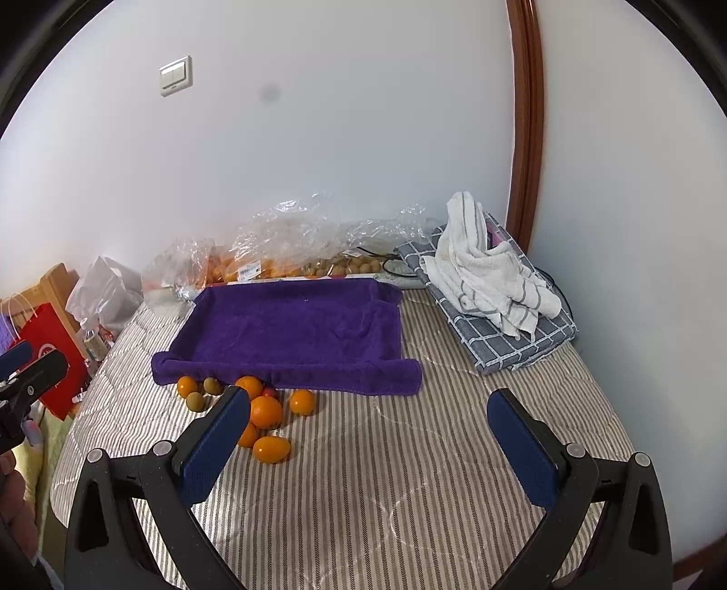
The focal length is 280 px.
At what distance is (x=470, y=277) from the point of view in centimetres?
41.5

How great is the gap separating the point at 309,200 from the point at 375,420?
421 millimetres

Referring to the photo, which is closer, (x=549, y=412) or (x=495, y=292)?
(x=549, y=412)

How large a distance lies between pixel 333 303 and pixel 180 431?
329mm

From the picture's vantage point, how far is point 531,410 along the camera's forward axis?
306 millimetres

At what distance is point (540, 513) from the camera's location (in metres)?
0.195

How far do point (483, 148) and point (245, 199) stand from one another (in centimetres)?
56.1

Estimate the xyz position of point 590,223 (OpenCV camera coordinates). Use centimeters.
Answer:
(42.5, -16.5, 39.6)

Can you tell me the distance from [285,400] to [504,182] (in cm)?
66.7

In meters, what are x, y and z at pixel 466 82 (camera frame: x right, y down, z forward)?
(0.217, -0.501, 0.441)

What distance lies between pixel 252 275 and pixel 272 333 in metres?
0.179

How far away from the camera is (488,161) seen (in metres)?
0.554

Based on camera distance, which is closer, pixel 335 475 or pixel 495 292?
pixel 335 475

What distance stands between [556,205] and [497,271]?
0.295 metres

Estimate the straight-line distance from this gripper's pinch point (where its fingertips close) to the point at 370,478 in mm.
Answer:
190

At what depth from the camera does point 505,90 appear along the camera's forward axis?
0.446 metres

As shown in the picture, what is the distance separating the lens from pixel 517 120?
48.2cm

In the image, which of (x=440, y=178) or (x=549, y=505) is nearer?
(x=549, y=505)

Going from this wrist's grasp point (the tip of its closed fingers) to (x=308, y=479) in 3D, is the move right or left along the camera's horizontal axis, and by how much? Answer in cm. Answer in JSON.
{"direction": "left", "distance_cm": 6.5}

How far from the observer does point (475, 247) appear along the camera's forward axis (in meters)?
0.410

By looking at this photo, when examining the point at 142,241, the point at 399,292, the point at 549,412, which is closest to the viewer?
the point at 549,412

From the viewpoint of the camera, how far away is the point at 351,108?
0.472 metres

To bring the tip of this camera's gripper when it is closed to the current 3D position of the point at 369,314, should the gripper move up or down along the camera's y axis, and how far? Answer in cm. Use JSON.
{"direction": "up", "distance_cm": 2.9}

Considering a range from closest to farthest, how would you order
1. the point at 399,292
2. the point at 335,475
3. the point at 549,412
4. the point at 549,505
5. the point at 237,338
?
the point at 549,505 < the point at 335,475 < the point at 549,412 < the point at 237,338 < the point at 399,292

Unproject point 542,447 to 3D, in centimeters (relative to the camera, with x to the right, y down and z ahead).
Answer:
(5.3, 4.3, 6.7)

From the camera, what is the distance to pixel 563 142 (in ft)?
1.324

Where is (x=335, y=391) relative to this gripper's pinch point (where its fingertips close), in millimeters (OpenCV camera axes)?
(-44, 71, 223)
